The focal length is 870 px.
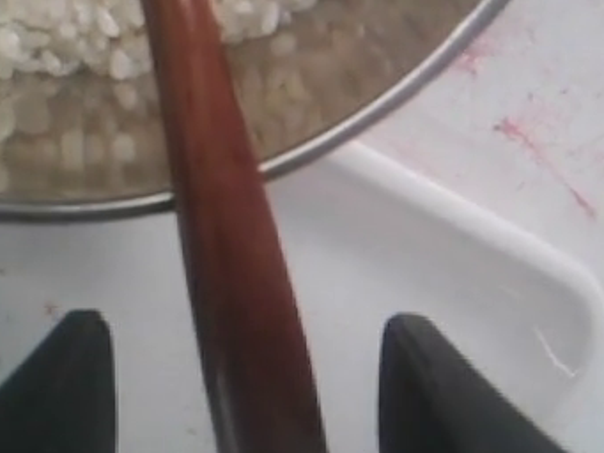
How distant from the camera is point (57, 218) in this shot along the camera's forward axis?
0.379ft

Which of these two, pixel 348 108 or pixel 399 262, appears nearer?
pixel 348 108

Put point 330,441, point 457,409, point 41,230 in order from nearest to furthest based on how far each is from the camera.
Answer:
point 457,409 < point 41,230 < point 330,441

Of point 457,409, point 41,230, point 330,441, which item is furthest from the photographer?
point 330,441

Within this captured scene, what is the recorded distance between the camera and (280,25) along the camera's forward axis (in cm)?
13.6

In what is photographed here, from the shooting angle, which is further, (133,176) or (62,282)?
(62,282)

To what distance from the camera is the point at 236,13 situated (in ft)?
0.43

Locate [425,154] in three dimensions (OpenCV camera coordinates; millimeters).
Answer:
(28, -16, 199)

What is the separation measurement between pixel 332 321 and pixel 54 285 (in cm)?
6.6

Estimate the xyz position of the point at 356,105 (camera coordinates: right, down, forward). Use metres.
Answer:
(0.008, -0.017, 0.120)

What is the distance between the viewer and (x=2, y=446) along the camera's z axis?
9.1cm

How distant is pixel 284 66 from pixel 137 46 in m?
0.02

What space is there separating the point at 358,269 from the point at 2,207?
108 millimetres

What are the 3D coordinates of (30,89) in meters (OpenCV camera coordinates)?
(-0.040, -0.020, 0.126)

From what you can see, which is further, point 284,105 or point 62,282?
point 62,282

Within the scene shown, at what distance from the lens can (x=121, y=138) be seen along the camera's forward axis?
0.12m

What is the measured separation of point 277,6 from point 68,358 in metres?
0.06

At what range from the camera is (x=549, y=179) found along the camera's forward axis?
0.21 meters

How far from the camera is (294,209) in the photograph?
0.20m

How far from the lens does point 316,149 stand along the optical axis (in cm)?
11.9

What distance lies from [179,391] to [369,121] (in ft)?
0.36

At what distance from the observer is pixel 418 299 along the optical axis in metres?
0.21

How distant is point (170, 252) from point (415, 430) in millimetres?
87
